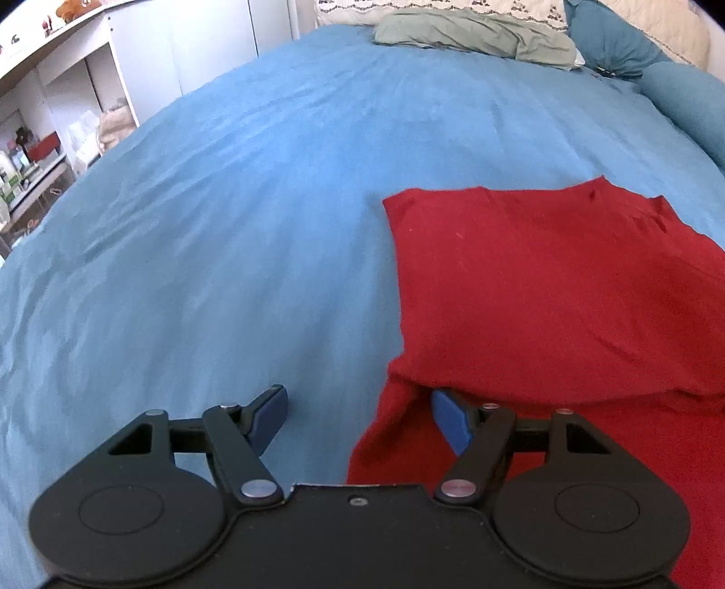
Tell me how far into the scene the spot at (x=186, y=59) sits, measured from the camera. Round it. 61 cm
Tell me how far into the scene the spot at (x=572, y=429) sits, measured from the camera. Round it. 8 cm
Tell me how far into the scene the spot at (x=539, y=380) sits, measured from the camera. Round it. 14 cm
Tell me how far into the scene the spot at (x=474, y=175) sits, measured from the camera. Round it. 26 cm
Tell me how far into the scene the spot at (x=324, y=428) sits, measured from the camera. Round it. 15 cm
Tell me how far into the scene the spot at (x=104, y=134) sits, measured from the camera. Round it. 58 cm
